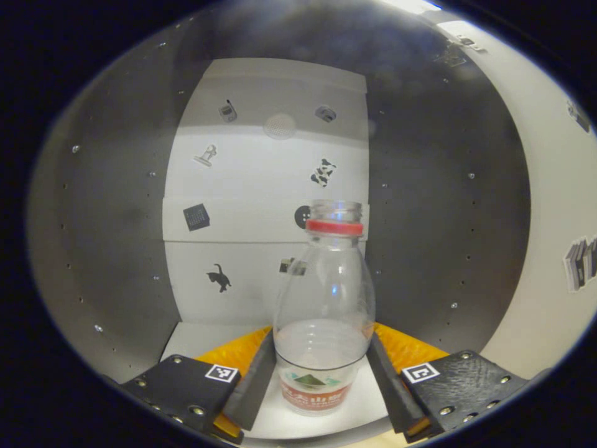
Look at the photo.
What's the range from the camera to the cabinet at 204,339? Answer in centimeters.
24.5 centimeters.
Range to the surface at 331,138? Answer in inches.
13.0 inches.
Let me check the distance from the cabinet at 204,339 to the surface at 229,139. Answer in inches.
14.7 inches.
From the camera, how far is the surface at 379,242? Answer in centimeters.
31.9 centimeters.
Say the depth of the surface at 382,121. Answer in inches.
11.7 inches.
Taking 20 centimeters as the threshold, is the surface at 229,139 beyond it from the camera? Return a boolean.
True
